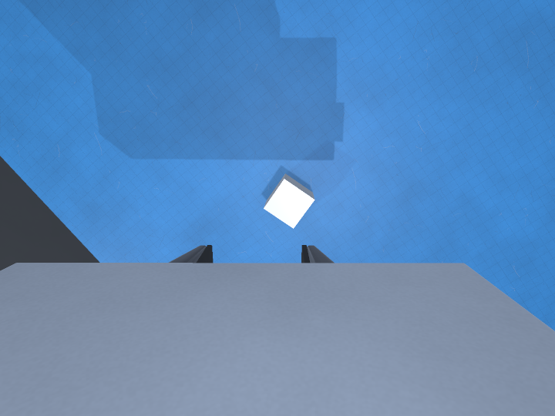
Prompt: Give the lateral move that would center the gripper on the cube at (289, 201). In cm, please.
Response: Estimate: 1.7 cm right.

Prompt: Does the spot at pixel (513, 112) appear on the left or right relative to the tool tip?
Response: Right for the spot at pixel (513, 112).

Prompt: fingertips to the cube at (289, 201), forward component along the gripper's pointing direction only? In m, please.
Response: Close to 0.113 m.

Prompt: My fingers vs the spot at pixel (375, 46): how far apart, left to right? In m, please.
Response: Roughly 0.085 m right for the spot at pixel (375, 46).

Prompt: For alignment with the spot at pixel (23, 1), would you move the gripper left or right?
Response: Hmm, left.

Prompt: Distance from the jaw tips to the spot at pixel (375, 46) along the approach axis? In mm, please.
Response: Looks like 140 mm.

